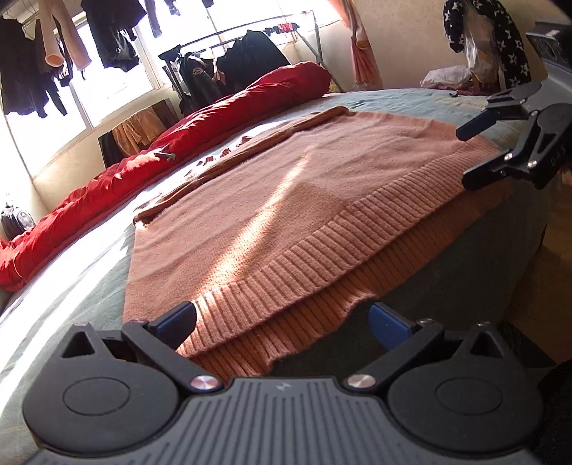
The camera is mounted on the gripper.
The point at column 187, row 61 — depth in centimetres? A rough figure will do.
Approx. 142 cm

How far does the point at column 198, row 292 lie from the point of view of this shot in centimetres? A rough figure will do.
Approx. 20 cm

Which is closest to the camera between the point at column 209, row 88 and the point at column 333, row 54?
The point at column 209, row 88

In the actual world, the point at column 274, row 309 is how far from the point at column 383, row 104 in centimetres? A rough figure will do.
Approx. 59 cm

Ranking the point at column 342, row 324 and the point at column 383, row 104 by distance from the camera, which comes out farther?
The point at column 383, row 104

